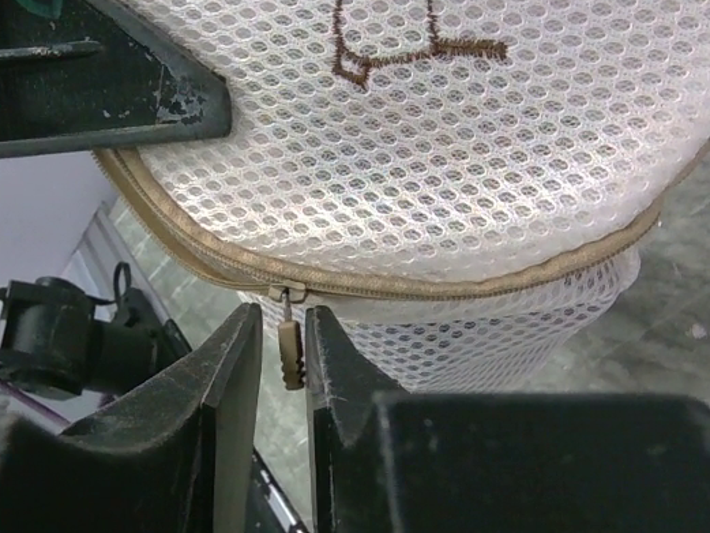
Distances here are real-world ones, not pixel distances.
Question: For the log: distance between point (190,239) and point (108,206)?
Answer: 66 cm.

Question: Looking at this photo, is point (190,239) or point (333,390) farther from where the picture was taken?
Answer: Point (190,239).

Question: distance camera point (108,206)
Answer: 73 cm.

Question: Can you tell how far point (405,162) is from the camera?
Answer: 14 cm.

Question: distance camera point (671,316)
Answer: 28 cm.

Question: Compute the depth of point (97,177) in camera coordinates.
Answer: 73 cm.

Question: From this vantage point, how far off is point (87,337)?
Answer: 47 cm.

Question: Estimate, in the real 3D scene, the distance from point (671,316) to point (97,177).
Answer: 67 cm.

